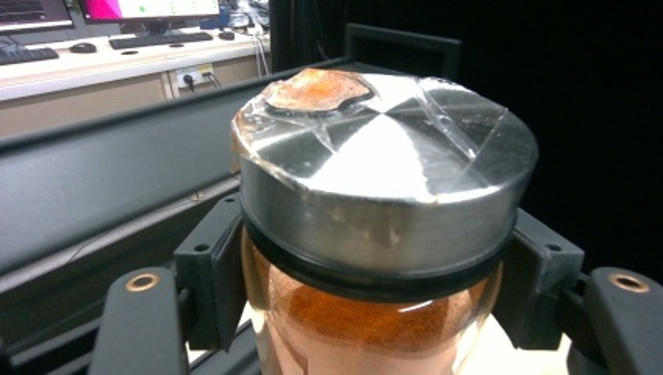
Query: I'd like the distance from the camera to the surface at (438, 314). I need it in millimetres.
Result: 66
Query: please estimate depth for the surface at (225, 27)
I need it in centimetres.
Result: 186.7
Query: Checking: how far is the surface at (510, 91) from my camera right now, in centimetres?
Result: 80.6
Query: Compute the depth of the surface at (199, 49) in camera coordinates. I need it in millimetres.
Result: 1493
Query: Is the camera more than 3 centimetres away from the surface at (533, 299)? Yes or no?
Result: yes
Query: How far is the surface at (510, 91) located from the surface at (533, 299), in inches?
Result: 34.0
